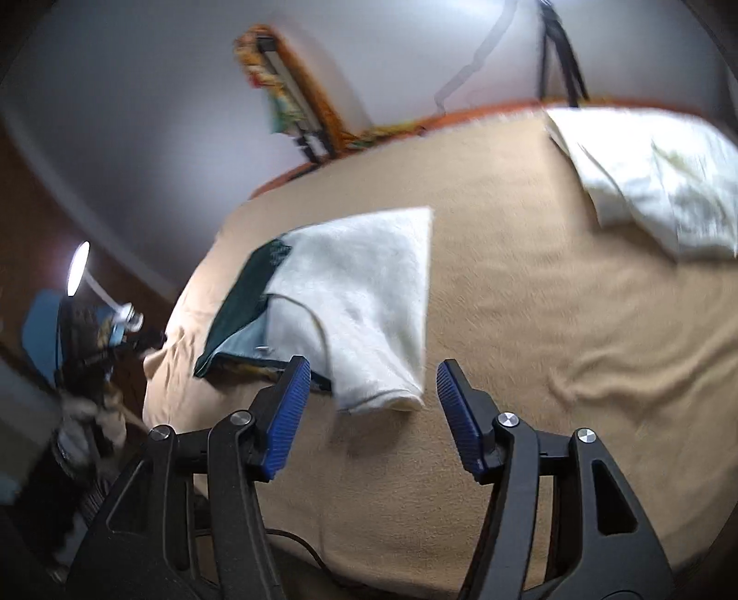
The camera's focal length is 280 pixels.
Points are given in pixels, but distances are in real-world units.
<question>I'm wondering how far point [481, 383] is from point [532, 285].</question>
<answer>81 millimeters</answer>
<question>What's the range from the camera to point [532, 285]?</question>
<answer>183 millimeters</answer>
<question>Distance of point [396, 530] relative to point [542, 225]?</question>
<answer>259 millimeters</answer>
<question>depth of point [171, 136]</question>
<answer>619 millimeters</answer>
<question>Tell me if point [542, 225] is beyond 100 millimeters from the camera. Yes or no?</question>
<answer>yes</answer>
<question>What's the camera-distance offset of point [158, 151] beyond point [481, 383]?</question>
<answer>496 millimeters</answer>
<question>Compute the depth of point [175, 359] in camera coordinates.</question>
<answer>374 millimeters</answer>
